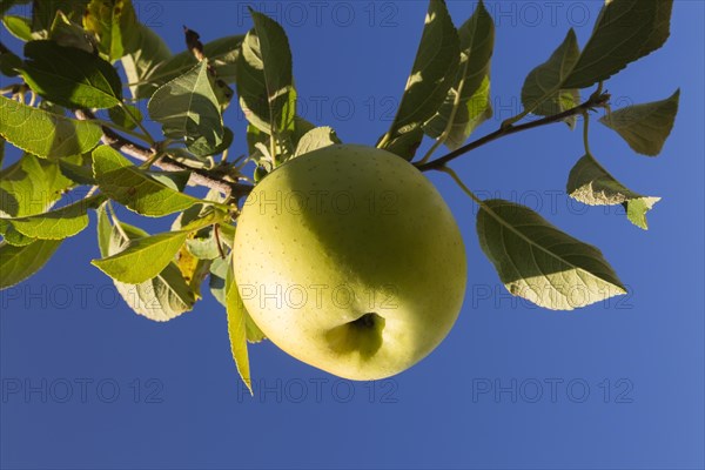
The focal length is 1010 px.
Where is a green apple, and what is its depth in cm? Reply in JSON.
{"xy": [350, 262], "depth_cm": 31.2}
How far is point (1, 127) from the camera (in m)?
0.342
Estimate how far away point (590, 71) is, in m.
0.362
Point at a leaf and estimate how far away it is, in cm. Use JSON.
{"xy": [543, 259], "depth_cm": 36.0}
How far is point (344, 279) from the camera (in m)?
0.313
